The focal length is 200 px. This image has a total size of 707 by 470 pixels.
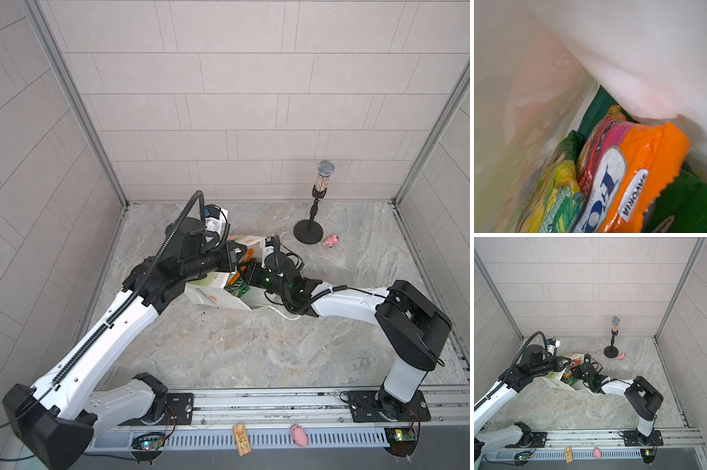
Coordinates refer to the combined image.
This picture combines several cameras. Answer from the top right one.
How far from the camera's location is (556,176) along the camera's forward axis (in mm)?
171

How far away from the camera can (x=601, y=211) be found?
0.301ft

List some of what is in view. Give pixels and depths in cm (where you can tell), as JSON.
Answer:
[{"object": "dark green packet", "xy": [688, 214]}, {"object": "yellow-green packet", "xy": [547, 214], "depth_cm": 14.9}, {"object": "orange packet", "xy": [630, 181], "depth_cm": 8.4}]

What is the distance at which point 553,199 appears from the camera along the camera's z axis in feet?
0.502

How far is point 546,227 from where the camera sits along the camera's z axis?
0.474 ft

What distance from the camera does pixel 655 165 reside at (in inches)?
3.16

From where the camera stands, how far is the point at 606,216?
8.6 centimetres

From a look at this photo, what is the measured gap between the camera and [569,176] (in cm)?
15.3

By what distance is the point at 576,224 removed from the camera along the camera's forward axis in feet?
0.373
